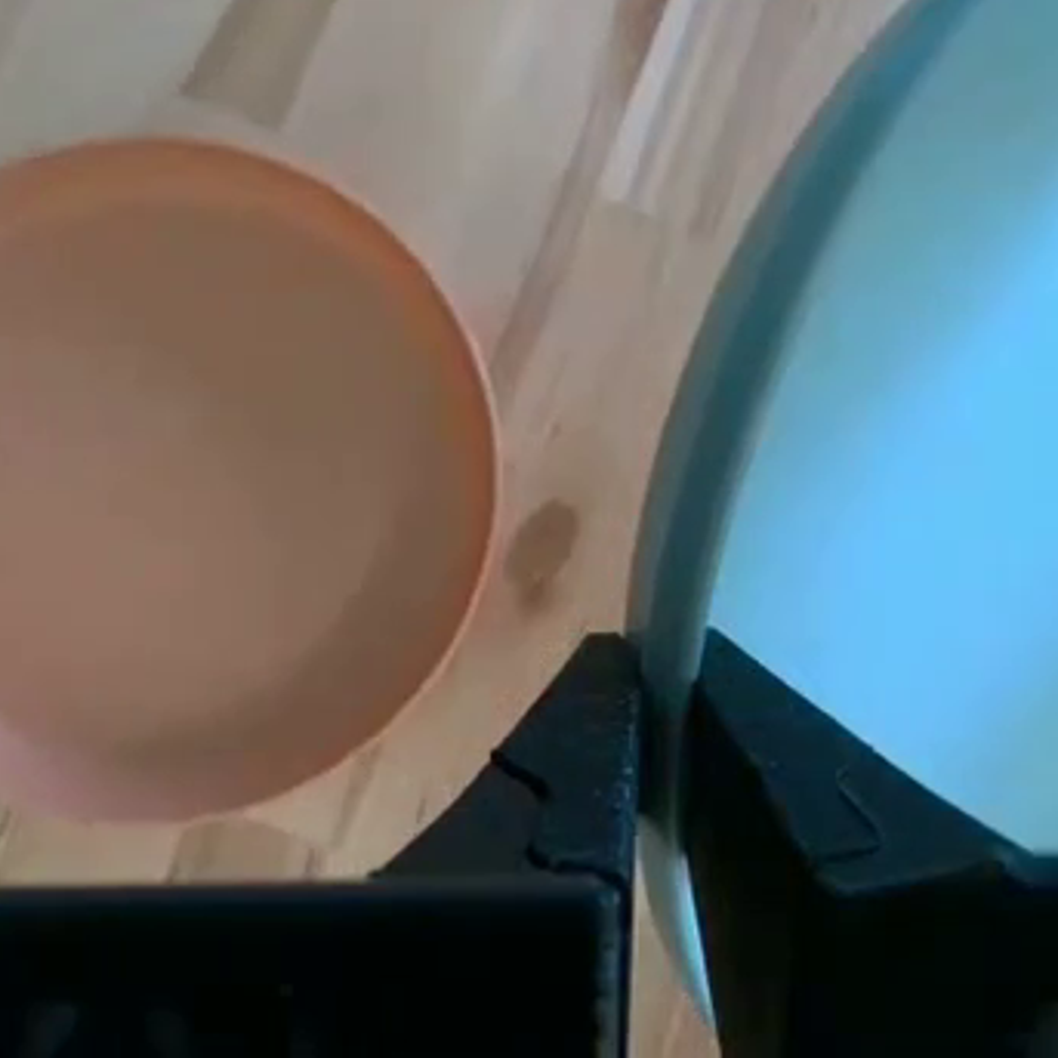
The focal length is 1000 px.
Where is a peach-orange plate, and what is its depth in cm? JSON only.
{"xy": [140, 476], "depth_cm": 28.5}
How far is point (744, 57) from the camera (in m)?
0.316
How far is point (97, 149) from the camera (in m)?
0.277
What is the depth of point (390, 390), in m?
0.295
